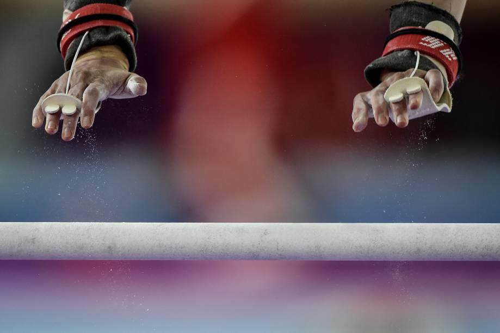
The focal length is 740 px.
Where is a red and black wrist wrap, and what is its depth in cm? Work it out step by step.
Location: (94, 22)
Edge pixels: (59, 32), (131, 14)
Size in the image = sqrt((131 - 59)**2 + (32 - 14)**2) = 74 px
Actual size ~ 8.0 cm
Distance = focal length * actual size / size in the image = 740 * 8.0 / 74 = 80.0 cm
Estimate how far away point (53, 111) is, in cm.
70.0
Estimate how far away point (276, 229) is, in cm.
76.1
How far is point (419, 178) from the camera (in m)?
1.04
